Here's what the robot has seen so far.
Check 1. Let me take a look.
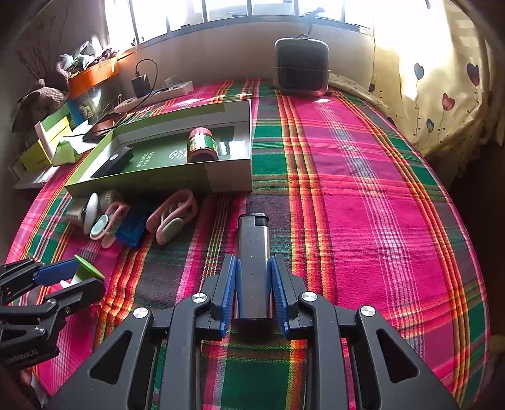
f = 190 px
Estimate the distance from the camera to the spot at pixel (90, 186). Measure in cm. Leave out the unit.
16.4
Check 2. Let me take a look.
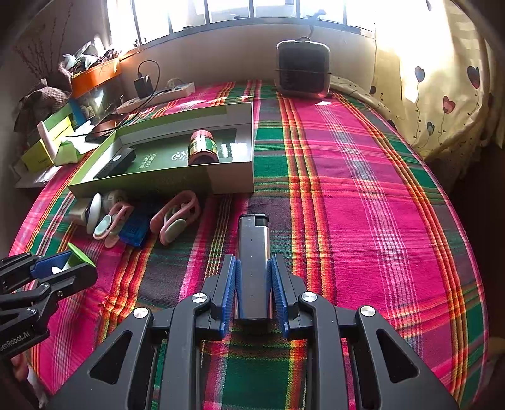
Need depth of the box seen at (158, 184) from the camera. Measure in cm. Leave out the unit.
16.9
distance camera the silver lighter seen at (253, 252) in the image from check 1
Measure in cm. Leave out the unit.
12.6
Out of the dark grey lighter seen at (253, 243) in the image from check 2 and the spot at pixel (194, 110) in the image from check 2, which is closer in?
dark grey lighter seen at (253, 243) in the image from check 2
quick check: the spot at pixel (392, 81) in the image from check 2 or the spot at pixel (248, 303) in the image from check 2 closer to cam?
spot at pixel (248, 303) in the image from check 2
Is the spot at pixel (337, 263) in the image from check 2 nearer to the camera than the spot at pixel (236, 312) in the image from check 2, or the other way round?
spot at pixel (236, 312) in the image from check 2
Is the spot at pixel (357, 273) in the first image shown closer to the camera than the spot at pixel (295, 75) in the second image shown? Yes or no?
yes
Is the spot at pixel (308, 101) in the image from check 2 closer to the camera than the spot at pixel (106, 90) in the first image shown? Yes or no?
yes
